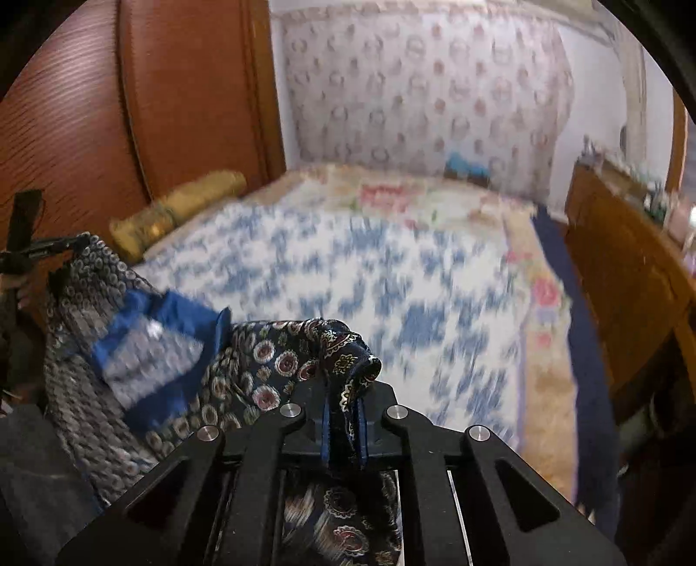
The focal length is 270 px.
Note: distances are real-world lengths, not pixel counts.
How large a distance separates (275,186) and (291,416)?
1.32 meters

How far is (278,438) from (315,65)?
2401 mm

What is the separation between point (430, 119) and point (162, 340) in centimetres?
208.9

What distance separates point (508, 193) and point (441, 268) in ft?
6.26

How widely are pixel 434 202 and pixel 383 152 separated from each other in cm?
107.6

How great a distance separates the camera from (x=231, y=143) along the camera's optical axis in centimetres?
109.3

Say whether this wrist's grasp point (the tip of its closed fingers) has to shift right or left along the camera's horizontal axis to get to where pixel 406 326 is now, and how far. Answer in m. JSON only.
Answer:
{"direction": "right", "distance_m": 0.062}

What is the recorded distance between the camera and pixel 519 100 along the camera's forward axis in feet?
3.92

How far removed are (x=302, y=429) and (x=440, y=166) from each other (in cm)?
216.1

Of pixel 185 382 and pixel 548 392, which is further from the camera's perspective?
pixel 548 392

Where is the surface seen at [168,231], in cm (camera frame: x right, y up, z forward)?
(-31.5, 10.4, 40.7)

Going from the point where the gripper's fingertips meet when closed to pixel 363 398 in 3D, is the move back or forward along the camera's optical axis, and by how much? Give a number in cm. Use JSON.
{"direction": "back", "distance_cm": 4.3}

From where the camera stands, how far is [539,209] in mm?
1089

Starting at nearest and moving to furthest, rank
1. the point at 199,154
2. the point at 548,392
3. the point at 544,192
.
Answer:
the point at 548,392 → the point at 199,154 → the point at 544,192

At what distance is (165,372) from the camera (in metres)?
0.20

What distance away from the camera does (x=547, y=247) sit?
2.680ft

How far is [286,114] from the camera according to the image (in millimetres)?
1979

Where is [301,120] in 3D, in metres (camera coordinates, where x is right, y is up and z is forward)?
(-0.341, 1.461, 1.982)

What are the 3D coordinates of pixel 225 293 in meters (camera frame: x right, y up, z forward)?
(-0.141, -0.006, 0.305)

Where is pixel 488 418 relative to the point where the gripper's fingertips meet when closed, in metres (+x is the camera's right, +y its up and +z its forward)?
(0.116, -0.067, 0.043)

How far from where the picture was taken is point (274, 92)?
5.663 ft

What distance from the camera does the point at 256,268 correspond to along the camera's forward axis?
0.34 m

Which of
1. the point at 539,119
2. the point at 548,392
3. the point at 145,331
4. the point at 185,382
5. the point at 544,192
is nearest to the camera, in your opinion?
the point at 185,382

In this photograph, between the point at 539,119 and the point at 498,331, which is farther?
the point at 539,119

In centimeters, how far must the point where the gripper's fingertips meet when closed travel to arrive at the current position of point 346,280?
18.9

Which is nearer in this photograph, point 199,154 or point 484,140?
point 199,154

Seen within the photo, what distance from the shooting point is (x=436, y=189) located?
4.034 feet
